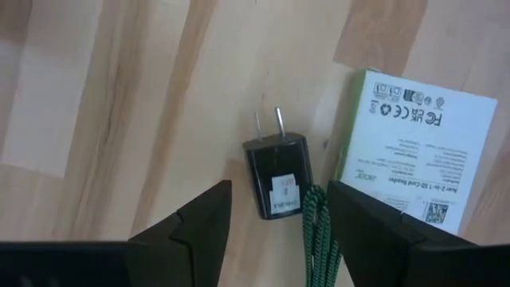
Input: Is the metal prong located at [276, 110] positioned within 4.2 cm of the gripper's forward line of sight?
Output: Yes
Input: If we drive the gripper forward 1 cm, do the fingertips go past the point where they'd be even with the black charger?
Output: No
